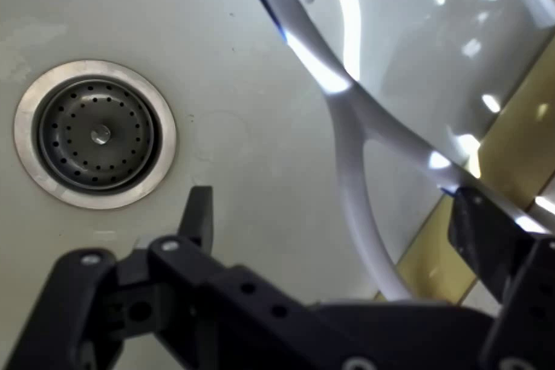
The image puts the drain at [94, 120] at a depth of 315 mm.
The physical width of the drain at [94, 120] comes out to 109 mm.
